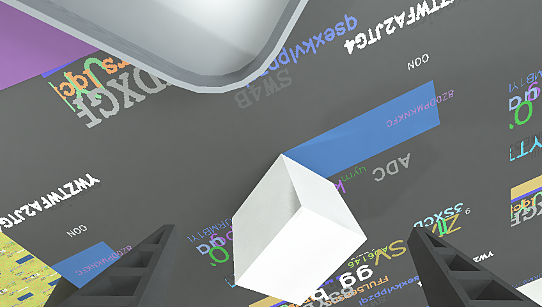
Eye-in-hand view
Looking down the gripper's axis, the fingertips are behind the spot at (536, 68) by 4 inches.
Counting only the direction the gripper points, the spot at (104, 181) is ahead of the jaw tips by 2 inches.
To reach the spot at (104, 181), the hand has to go left.
Distance from the fingertips to the spot at (411, 167): 5 inches.
The TCP must translate sideways to align with the spot at (536, 68), by 7 inches right.
